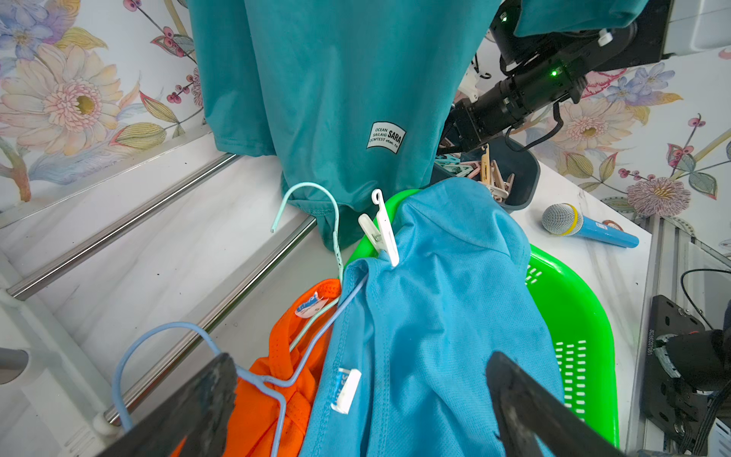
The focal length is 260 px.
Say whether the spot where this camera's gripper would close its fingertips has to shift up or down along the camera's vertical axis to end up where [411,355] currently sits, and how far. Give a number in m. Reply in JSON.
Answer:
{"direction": "down", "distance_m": 0.055}

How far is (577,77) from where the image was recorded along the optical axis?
282mm

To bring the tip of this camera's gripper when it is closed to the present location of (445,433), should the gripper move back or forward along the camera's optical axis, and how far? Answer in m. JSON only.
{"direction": "forward", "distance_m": 0.092}

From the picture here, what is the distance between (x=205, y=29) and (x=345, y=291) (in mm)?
299

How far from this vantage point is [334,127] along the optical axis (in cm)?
30.3

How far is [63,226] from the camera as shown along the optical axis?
0.316 meters

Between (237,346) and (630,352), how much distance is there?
20.66 inches

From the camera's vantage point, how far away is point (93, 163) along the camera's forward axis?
0.375 m

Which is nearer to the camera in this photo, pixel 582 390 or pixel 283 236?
pixel 582 390

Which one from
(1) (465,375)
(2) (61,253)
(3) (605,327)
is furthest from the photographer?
(2) (61,253)

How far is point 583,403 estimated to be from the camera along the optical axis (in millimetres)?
234

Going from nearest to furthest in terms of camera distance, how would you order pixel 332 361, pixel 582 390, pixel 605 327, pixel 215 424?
pixel 215 424 → pixel 332 361 → pixel 582 390 → pixel 605 327

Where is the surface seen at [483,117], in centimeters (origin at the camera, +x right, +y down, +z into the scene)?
(17.1, -13.9, 36.0)

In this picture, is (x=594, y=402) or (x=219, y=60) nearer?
(x=594, y=402)

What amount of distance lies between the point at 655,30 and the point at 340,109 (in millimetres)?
297

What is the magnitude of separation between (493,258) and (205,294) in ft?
1.065

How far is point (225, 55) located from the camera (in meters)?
0.304

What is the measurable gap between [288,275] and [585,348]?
0.337m

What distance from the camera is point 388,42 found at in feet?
0.780

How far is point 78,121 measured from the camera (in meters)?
0.339

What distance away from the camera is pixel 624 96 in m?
0.475

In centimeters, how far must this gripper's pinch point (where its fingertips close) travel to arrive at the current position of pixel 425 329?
15.3

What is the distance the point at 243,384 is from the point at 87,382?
0.558ft

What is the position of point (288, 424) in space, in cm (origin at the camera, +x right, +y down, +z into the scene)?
(-4.7, 12.2, 16.5)

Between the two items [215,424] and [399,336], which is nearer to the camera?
[215,424]

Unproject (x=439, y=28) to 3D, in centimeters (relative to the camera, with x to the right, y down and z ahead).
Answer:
(6.7, -15.7, 22.1)

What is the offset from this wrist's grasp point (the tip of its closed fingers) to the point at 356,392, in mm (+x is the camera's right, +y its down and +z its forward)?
(-4, 64, 89)
